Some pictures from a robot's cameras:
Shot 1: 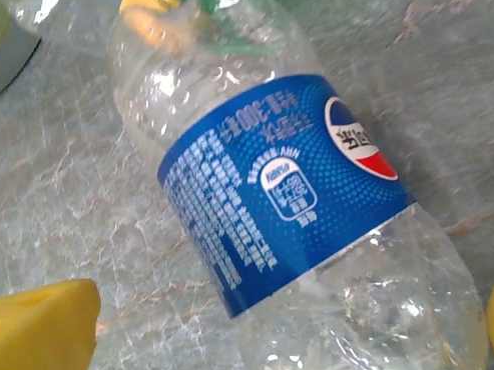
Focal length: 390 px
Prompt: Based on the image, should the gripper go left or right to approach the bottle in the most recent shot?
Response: Right

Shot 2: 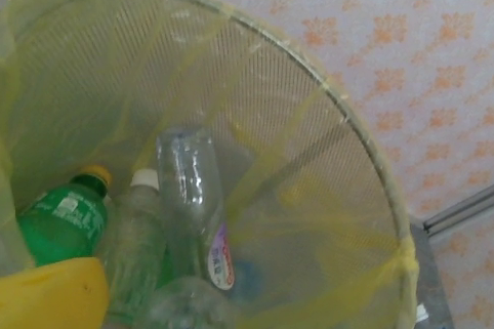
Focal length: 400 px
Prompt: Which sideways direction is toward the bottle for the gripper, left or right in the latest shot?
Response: Left

